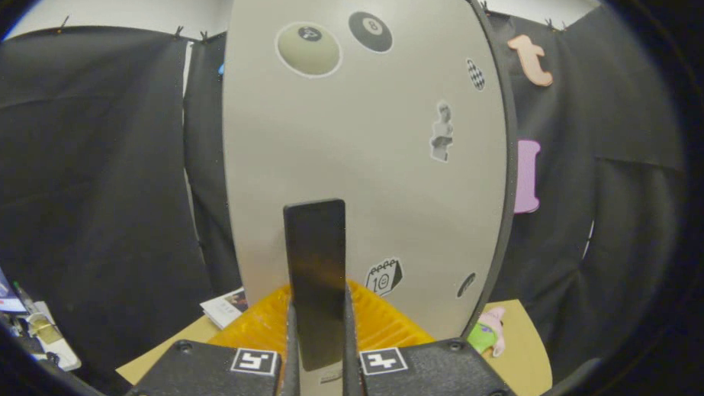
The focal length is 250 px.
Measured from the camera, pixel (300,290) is 0.108m away.
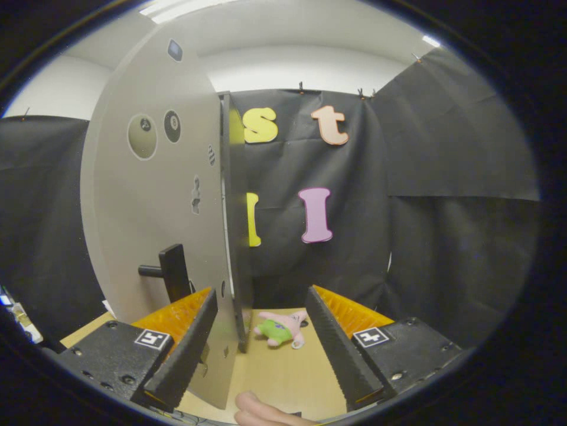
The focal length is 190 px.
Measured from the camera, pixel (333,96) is 0.941m away.
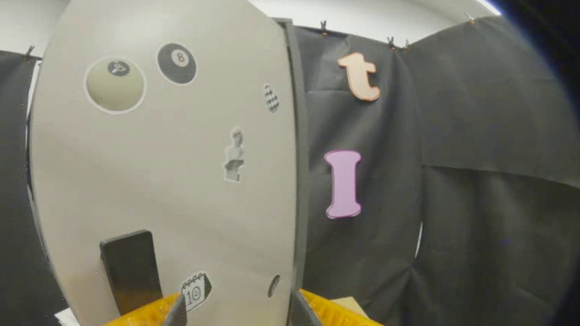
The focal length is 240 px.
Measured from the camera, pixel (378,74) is 1.057m away.
